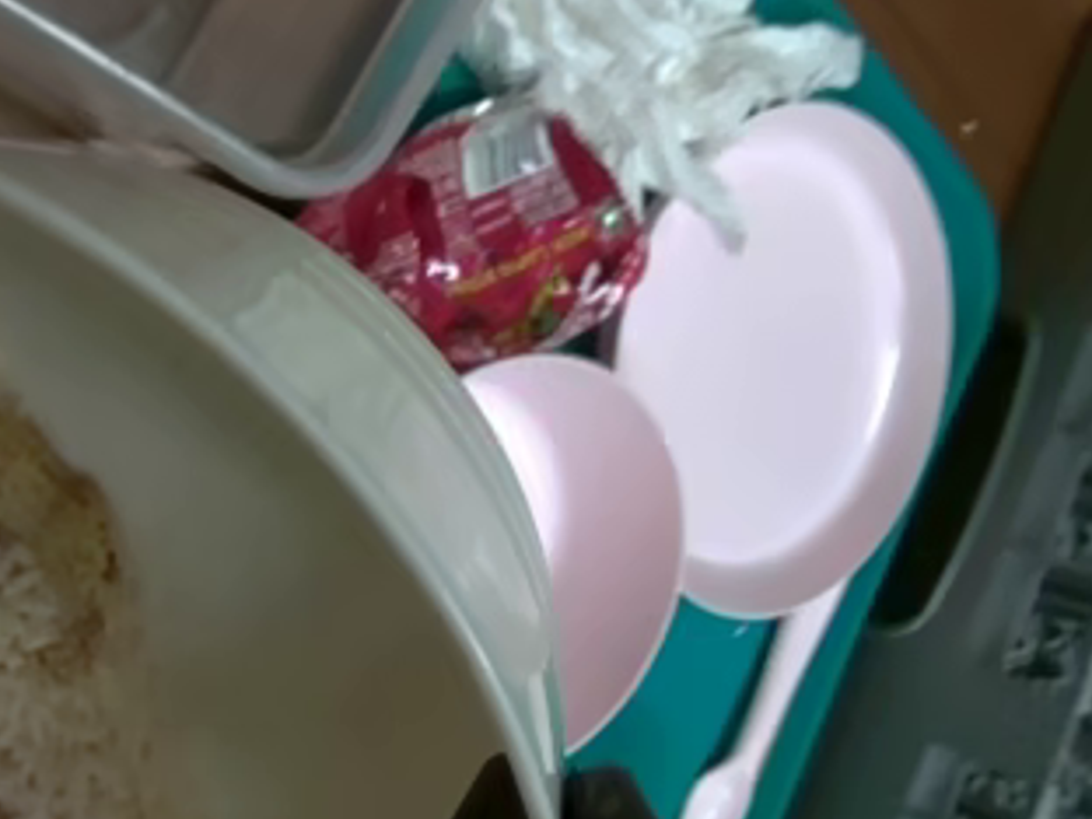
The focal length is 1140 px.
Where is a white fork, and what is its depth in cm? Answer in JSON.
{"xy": [719, 799], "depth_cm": 44.0}
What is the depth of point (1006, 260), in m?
0.516
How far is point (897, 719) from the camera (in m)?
0.464
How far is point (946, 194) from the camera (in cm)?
46.1
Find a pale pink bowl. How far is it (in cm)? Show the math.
Pixel: (579, 435)
Edges: (551, 355), (641, 675)
Span in the image = sqrt((641 - 551)**2 + (675 - 355)**2) = 332 px
Physical span ~ 10.1 cm
Distance = focal length * physical span / span in the image = 1140 * 10.1 / 332 = 34.7 cm
